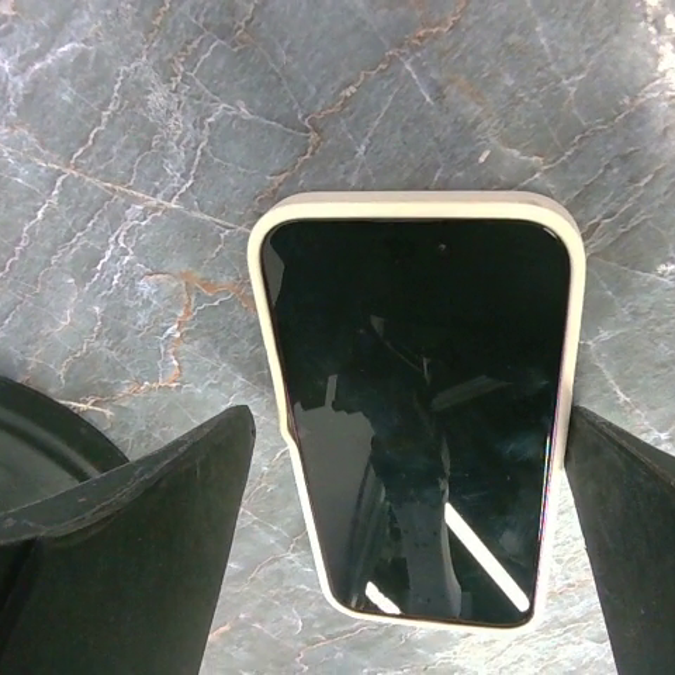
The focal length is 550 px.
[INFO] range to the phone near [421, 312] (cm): 12.8
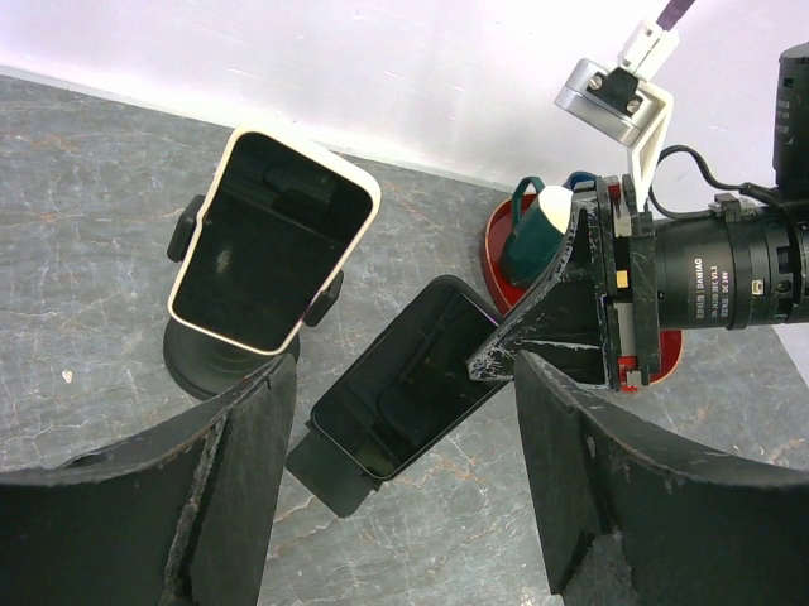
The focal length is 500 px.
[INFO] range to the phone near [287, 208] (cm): 24.6
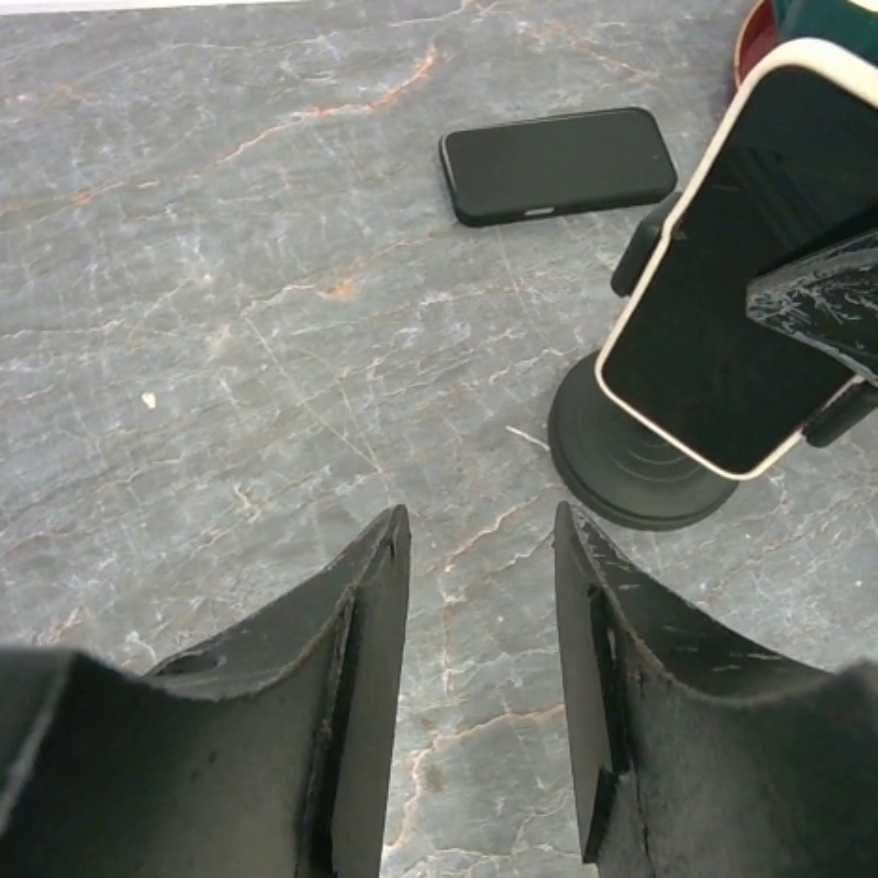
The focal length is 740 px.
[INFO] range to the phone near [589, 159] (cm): 48.5
